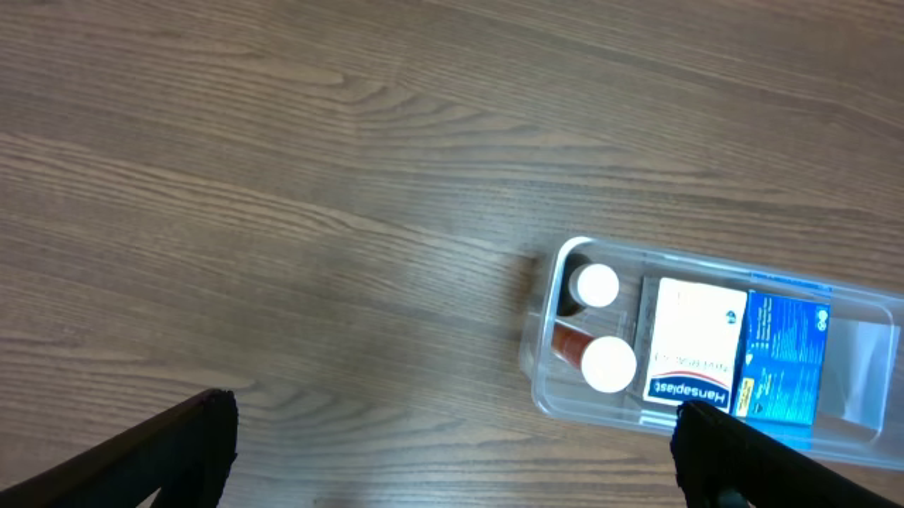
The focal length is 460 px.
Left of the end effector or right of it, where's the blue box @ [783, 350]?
right

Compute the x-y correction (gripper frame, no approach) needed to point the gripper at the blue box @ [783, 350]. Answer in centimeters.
right by 29.1 cm, then down by 18.1 cm

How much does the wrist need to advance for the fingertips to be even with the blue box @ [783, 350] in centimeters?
25.4 cm

